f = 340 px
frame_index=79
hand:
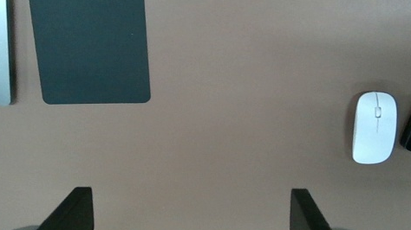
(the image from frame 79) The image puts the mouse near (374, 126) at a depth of 47.8 cm.
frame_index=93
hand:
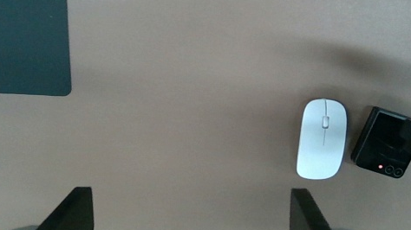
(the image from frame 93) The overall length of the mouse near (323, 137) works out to 11.0 cm.
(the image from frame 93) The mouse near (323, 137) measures 6.0 cm across.
